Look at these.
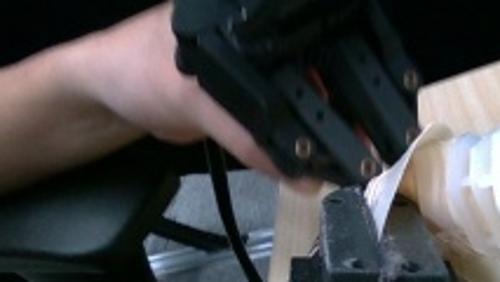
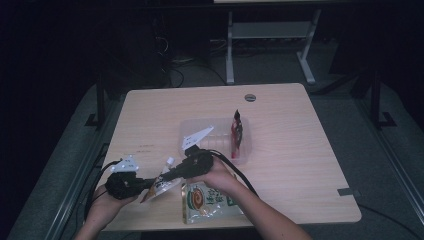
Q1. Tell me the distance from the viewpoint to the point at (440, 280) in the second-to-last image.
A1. 6.8 centimetres.

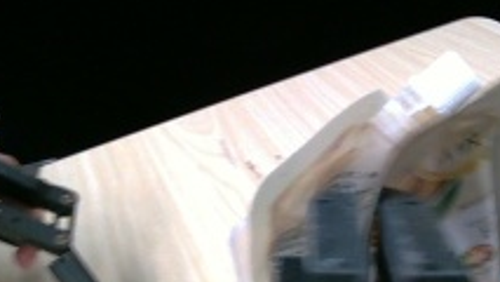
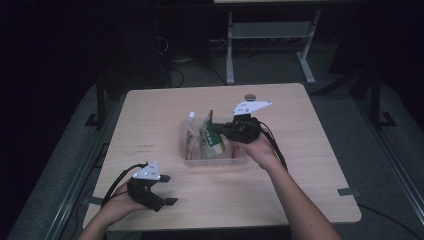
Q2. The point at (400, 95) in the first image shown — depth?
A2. 18.7 centimetres.

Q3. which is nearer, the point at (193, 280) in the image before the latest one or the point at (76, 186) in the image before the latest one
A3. The point at (193, 280) in the image before the latest one.

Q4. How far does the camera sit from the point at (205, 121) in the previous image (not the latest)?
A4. 50.2 centimetres.

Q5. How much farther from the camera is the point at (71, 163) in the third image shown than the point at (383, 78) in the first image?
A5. 30.3 centimetres.

